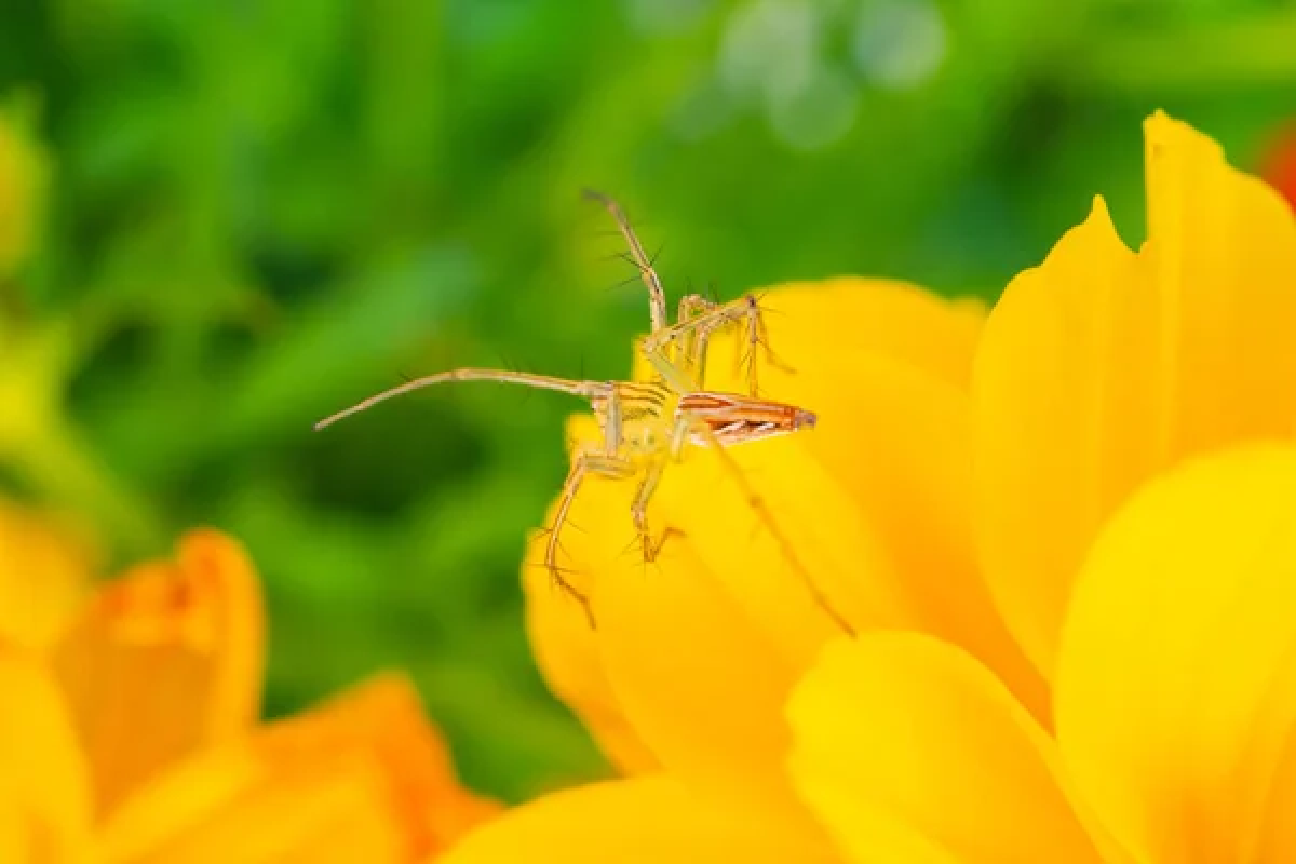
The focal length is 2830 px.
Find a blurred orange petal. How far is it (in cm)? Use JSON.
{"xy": [165, 662], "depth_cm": 12.2}
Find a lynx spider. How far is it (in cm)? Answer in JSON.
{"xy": [657, 411], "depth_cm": 10.4}
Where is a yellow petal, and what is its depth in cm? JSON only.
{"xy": [780, 547], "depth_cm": 10.1}
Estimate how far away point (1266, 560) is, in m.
0.091
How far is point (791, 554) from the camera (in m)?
0.100
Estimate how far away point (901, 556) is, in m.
0.106
